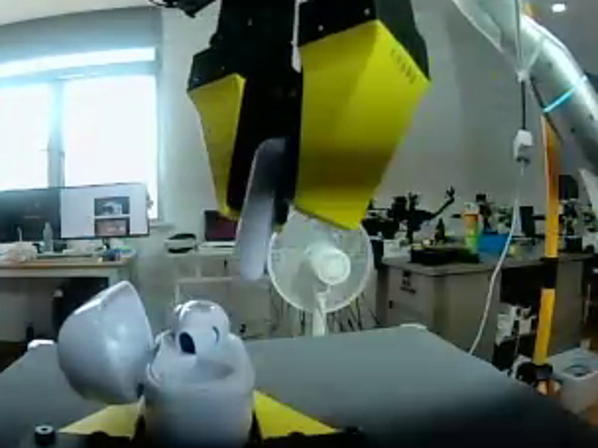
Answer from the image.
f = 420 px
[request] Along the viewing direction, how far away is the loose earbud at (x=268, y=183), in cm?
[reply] I'd estimate 8.7 cm.
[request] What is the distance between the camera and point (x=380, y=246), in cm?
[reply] About 196.2 cm.
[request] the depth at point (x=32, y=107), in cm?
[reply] About 253.7 cm.
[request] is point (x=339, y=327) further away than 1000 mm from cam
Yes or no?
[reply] Yes.
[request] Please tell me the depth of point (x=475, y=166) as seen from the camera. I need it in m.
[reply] That's 3.067 m.
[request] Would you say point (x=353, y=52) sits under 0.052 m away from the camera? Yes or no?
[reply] No.
